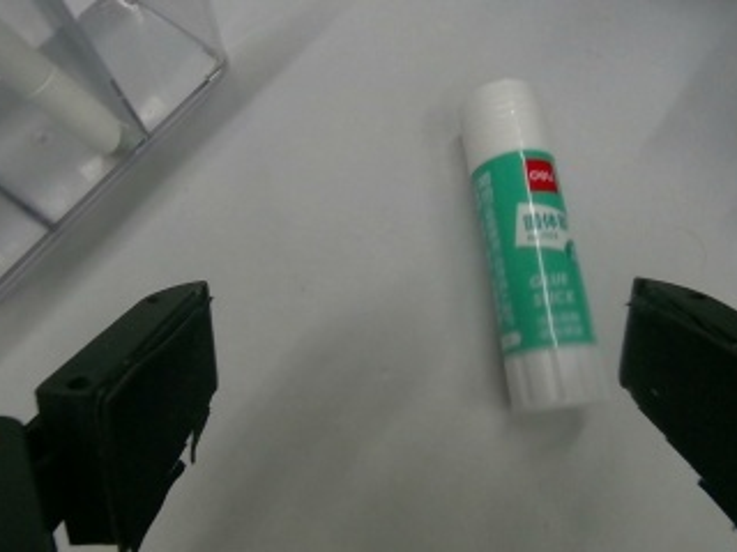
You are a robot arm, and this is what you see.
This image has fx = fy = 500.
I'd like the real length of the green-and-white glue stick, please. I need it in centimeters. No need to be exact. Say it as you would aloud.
Ten centimetres
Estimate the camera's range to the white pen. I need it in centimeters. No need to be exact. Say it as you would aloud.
Twelve centimetres
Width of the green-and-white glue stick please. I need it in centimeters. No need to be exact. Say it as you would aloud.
Two centimetres
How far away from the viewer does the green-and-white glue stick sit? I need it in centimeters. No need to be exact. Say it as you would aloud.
Fourteen centimetres
